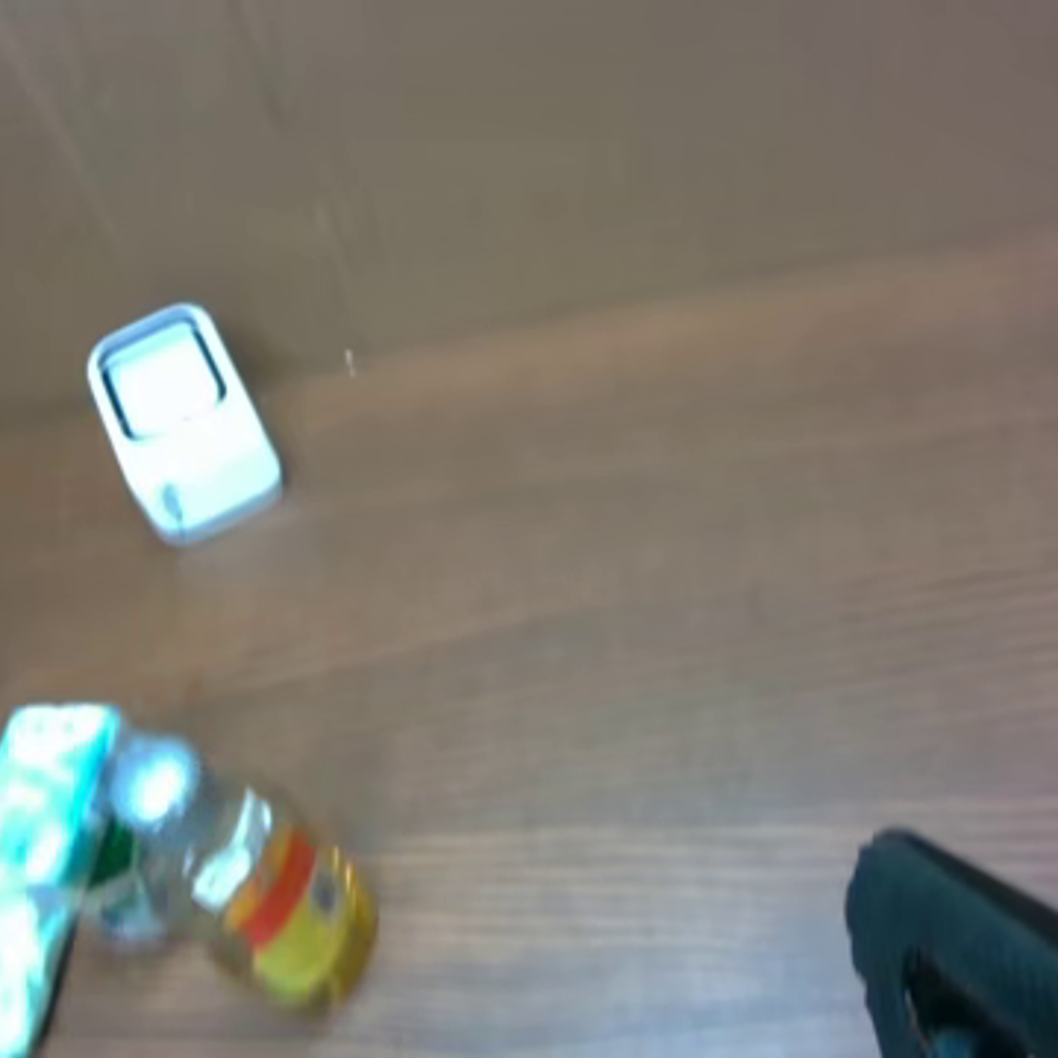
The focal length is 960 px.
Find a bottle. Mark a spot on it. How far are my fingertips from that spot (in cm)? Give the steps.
Where the fingertips would meet: at (392, 875), depth ≈ 9.5 cm
Bottle: at (248, 880), depth ≈ 32.3 cm
Ahead = object depth − fingertip depth = 32.3 − 9.5 = 22.8 cm
Right of the fingertips ≈ -4.9 cm
Down from the fingertips ≈ 8.6 cm
Straight-line distance = √(ahead² + right² + down²) = √(22.8² + (-4.9)² + 8.6²) = 24.9 cm
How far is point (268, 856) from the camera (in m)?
0.33
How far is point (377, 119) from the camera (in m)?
0.57
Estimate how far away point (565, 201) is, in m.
0.60
